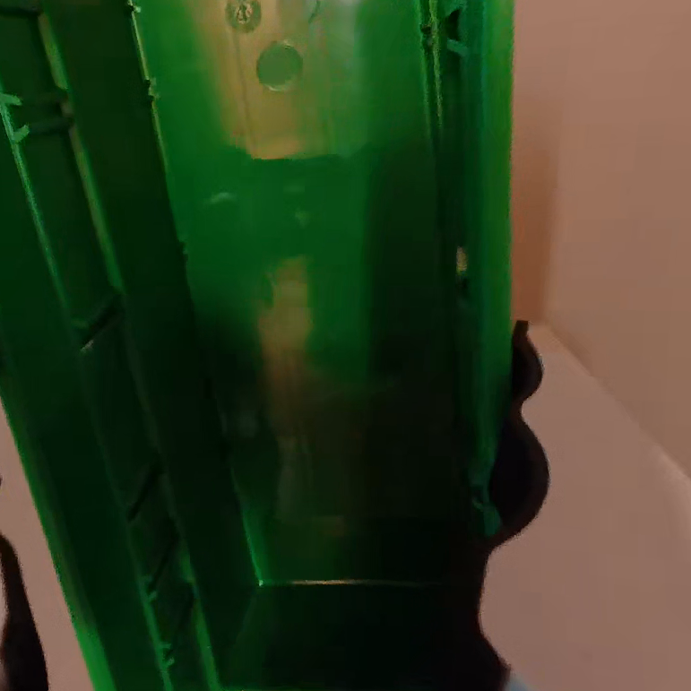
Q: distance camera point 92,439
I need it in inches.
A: Close to 6.0 inches.
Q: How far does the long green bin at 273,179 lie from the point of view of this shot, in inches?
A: I'd say 7.5 inches.
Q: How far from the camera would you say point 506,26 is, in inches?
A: About 4.3 inches from the camera.
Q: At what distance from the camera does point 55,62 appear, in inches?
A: Approximately 5.9 inches.
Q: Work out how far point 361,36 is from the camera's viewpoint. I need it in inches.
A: About 6.9 inches.
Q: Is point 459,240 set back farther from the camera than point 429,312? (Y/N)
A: N
